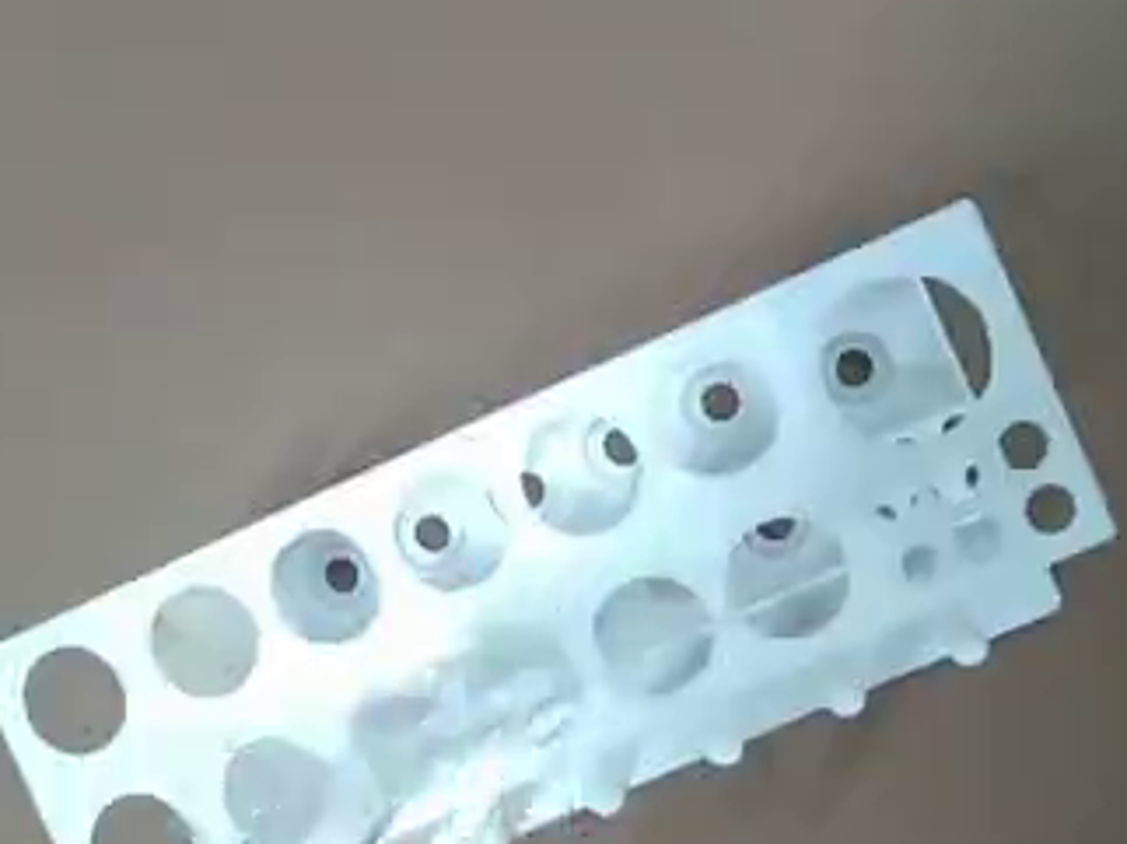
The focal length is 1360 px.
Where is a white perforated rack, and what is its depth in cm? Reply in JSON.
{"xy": [796, 502], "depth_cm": 25.6}
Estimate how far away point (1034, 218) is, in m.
0.34
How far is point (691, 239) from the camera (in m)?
0.35
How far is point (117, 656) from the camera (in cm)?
27.8
